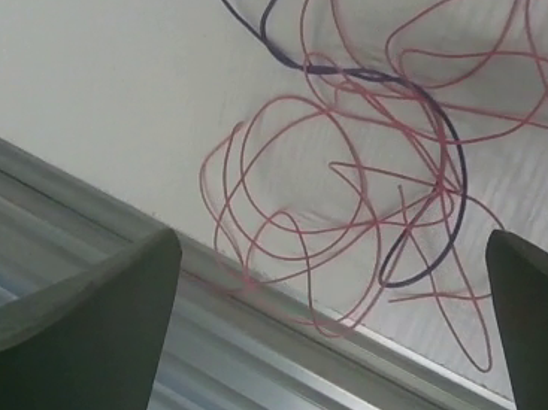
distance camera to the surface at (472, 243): 0.246 m
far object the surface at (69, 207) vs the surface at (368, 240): the surface at (69, 207)
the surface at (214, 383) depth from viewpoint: 0.344 m
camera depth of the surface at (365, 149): 0.255 m
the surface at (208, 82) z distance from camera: 0.281 m
